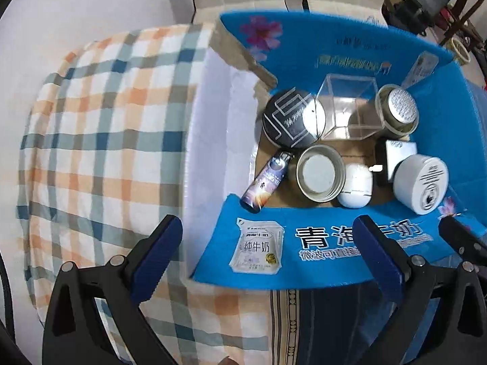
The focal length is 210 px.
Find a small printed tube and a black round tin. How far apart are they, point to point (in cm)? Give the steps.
Small printed tube: at (267, 179), depth ≈ 24.8 cm
Black round tin: at (292, 118), depth ≈ 24.5 cm
Gap in the image plane ≈ 7.9 cm
Depth gap = 24.8 - 24.5 = 0.3 cm
Total distance = √(gap in the image plane² + depth gap²) = √(7.9² + 0.3²) = 7.9 cm
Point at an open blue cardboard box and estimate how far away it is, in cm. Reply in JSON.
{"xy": [332, 41], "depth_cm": 21.8}
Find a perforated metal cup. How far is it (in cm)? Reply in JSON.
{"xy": [398, 110], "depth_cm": 22.3}
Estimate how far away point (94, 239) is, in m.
0.253
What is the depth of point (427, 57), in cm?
20.9
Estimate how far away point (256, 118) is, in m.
0.282
